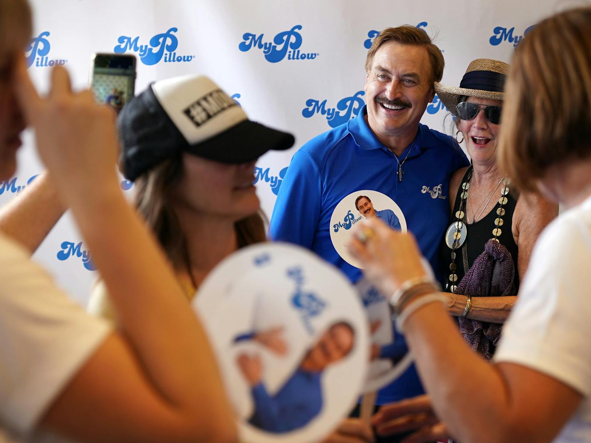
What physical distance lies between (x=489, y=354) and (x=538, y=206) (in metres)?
0.49

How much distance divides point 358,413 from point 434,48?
4.35 ft

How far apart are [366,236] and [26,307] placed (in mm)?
522

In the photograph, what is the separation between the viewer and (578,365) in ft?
2.53

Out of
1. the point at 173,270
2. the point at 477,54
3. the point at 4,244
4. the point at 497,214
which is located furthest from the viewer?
the point at 477,54

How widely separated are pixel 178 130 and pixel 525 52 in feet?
1.90

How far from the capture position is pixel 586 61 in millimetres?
841

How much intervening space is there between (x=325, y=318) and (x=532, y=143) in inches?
15.2

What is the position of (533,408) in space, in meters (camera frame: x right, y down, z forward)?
(0.29, 0.23, 0.77)

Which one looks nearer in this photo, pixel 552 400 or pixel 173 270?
pixel 552 400

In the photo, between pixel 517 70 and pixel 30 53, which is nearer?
pixel 517 70

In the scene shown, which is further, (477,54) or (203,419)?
(477,54)

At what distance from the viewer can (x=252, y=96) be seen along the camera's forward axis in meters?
3.05

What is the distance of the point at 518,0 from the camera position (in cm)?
277

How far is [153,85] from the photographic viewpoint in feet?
3.74

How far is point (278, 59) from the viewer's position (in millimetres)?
3014

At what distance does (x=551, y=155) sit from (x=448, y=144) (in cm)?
149

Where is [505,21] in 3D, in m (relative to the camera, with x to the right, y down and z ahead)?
(0.93, -0.89, 2.79)

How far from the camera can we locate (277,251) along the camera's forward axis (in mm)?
810

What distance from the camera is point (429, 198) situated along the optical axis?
214 cm

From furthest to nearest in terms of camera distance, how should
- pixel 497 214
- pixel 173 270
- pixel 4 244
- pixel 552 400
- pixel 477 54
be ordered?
pixel 477 54, pixel 497 214, pixel 173 270, pixel 552 400, pixel 4 244

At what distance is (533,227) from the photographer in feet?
6.31

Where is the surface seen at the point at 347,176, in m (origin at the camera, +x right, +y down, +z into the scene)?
(0.18, -0.16, 2.17)
